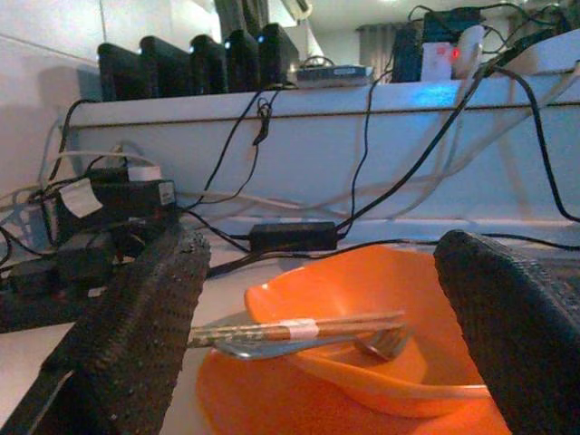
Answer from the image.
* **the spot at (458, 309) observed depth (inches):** 3.5
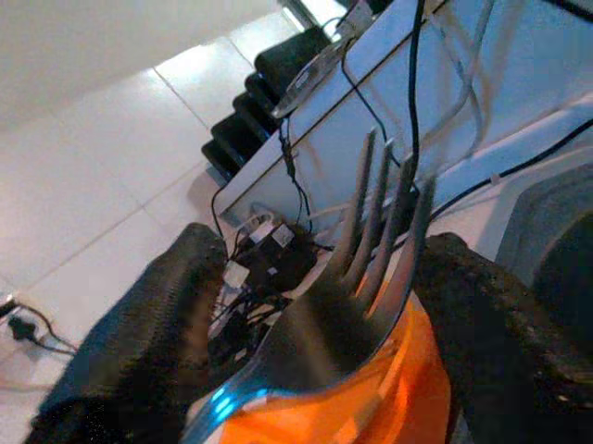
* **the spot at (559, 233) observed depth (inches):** 11.8
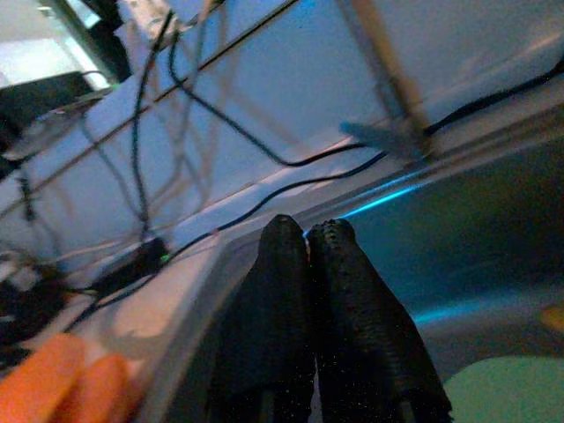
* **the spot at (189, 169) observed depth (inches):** 19.0
